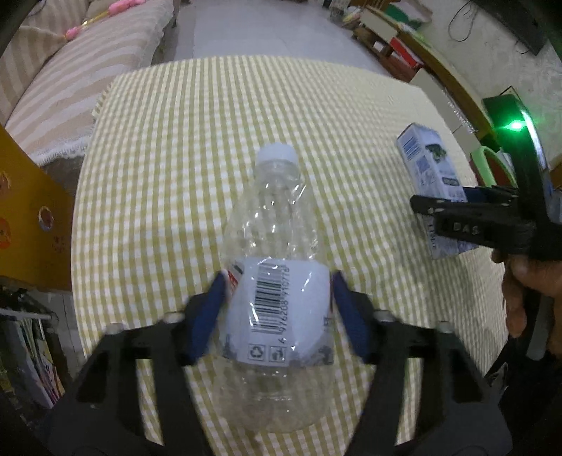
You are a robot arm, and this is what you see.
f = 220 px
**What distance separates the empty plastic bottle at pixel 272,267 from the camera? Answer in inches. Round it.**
4 in

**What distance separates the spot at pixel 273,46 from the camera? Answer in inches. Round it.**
40 in

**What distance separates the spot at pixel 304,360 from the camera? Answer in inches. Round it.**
3 in

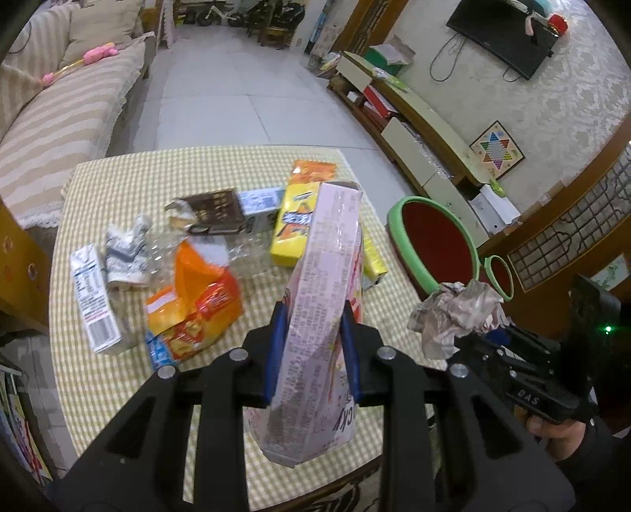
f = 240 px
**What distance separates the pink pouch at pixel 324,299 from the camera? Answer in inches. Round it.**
4 in

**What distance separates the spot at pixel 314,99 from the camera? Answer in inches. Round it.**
63 in

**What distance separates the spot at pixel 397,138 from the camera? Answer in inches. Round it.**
53 in

